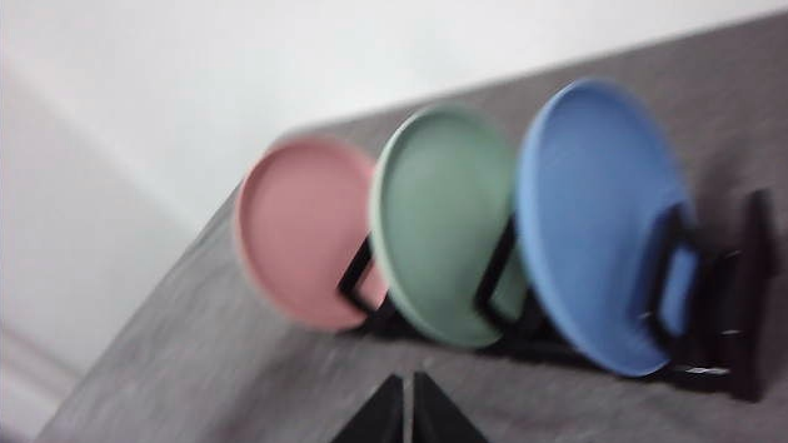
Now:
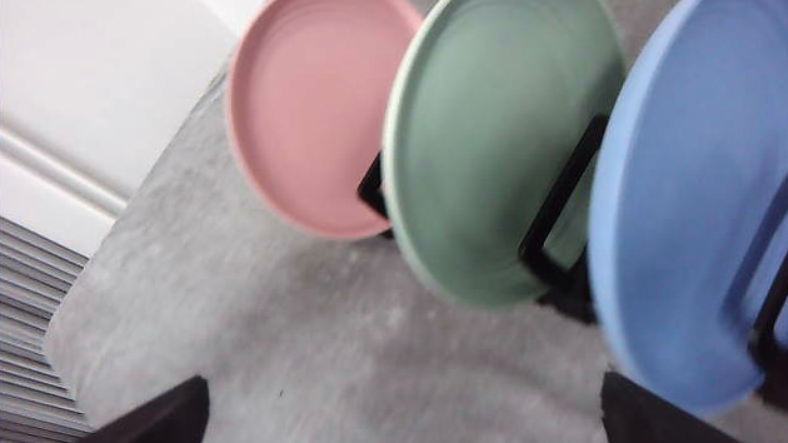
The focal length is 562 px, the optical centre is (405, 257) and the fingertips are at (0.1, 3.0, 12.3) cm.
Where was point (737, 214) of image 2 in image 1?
[621, 248]
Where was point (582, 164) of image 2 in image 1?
[510, 242]
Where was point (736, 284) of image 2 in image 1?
[631, 297]
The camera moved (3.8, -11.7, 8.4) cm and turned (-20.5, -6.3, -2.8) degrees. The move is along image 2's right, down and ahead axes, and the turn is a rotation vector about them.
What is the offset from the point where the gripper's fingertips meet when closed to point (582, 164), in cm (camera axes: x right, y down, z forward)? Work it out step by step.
In image 1: (510, 242)
Lens distortion: small
With the camera's turn undone = (510, 242) rotated by (20.5, 6.3, 2.8) degrees = (593, 33)
Disparity in y = 33 - 164 = -131 px
Pixels from centre = 33 - 257 = -224 px
Depth = (focal length × move down - pixels from centre × move ahead) / disparity = (562 × (-11.7) - (-224) × 8.4) / (-131) = (-6575.4 - (-1881.6)) / (-131) = -4693.8 / (-131) = 35.8 cm
Right of the camera = (x - centre x) × depth / focal length = (582 - 405) × 35.8 / 562 = 11.3 cm
Down from the camera = (y - centre y) × depth / focal length = (164 - 257) × 35.8 / 562 = -5.9 cm
From the fingertips = (right, down, depth) - fingertips = (11.3, -5.9, 35.8) - (0.1, 3.0, 12.3) = (11.2, -8.9, 23.5) cm
Is that point where the fingertips would close? no
